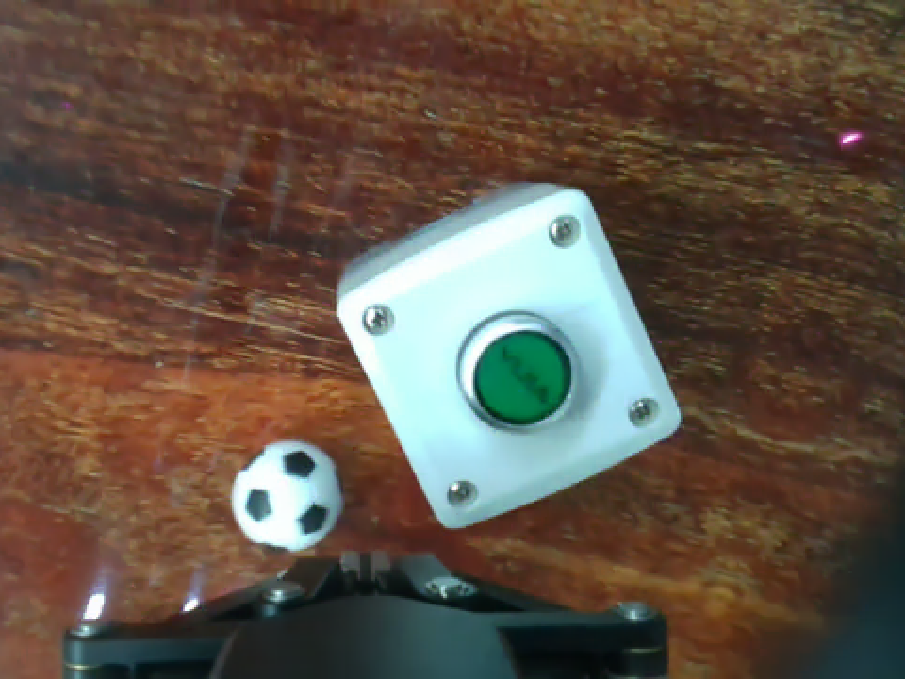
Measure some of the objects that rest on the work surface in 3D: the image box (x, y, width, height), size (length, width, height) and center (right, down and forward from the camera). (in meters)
1. small soccer ball: [232, 441, 111, 110], [0.035, 0.032, 0.021], [-0.056, 0.052, 0.287] m

